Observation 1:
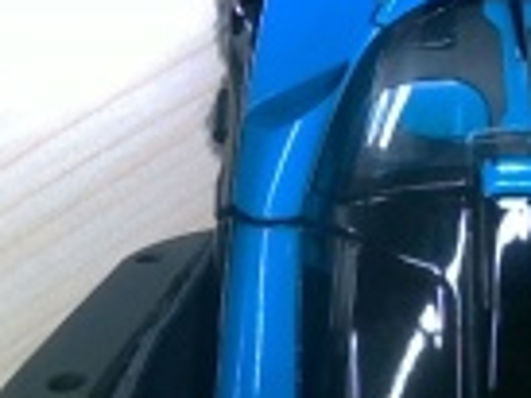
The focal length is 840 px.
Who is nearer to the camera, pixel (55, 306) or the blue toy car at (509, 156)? blue toy car at (509, 156)
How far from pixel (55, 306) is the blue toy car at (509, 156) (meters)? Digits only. 0.156
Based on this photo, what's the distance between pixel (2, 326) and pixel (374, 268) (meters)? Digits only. 0.151
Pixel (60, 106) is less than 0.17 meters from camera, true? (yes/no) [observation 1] No.
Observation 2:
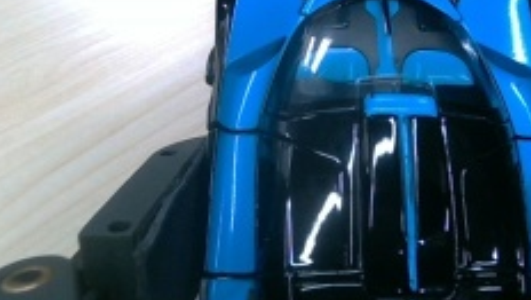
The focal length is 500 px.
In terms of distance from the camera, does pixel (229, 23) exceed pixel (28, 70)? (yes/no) No.
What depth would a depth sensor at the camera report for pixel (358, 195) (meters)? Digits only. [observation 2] 0.078
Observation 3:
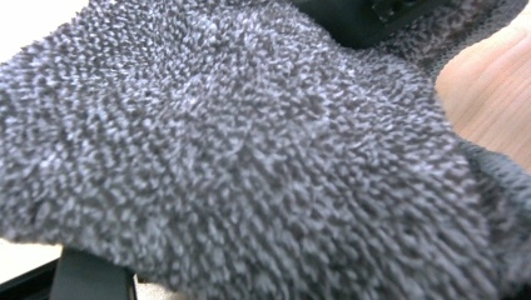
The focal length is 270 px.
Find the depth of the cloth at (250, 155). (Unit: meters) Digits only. 0.052
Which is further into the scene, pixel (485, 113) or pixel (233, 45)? pixel (485, 113)
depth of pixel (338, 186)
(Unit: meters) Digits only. 0.051
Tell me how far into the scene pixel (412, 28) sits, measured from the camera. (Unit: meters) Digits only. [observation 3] 0.073
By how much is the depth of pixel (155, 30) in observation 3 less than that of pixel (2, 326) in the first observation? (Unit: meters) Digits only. 0.143
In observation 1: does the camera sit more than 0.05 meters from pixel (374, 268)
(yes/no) Yes.
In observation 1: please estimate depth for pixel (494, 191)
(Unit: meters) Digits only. 0.079
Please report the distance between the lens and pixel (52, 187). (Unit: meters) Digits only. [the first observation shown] 0.236
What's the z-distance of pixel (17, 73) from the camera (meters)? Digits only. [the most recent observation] 0.059
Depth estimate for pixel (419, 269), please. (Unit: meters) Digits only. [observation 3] 0.044
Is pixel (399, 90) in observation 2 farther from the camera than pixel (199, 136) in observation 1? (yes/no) No.
